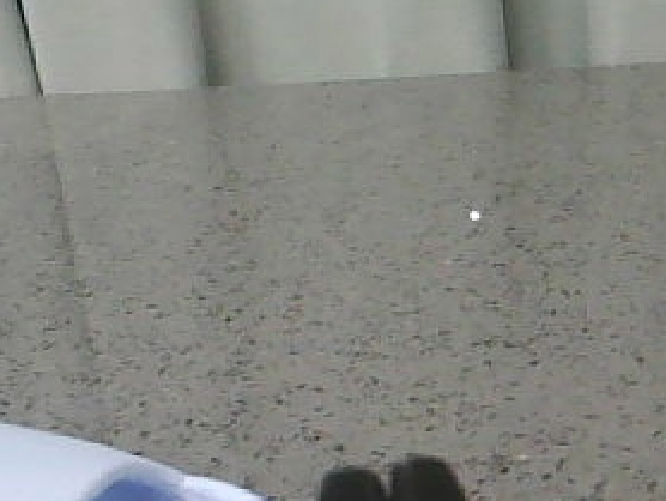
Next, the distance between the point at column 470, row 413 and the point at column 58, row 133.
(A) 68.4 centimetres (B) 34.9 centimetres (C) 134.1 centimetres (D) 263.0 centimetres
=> (B)
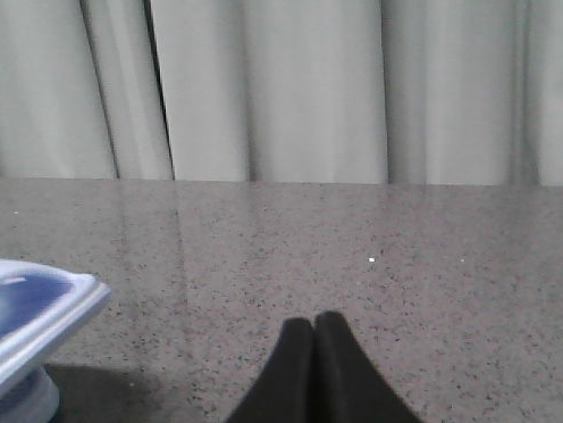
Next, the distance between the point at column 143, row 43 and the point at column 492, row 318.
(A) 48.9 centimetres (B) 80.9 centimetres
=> (A)
